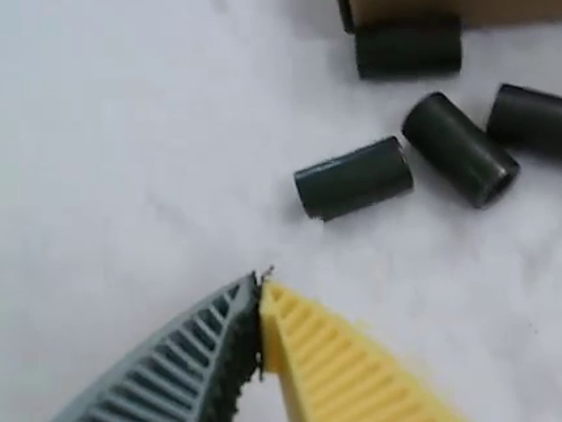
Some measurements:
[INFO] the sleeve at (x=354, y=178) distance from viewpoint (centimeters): 18
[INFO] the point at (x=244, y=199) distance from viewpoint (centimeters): 20
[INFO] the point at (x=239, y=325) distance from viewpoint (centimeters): 11
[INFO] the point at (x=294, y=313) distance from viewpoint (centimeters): 12
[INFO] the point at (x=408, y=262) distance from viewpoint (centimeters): 18
